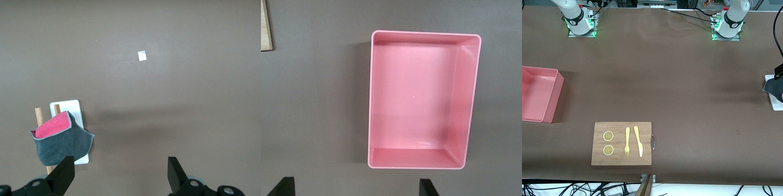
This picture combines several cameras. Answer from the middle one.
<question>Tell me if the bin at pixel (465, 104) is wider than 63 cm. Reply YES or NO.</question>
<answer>NO</answer>
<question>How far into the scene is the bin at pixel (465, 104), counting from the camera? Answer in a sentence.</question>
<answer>The picture puts the bin at pixel (465, 104) at a depth of 51.7 cm.</answer>
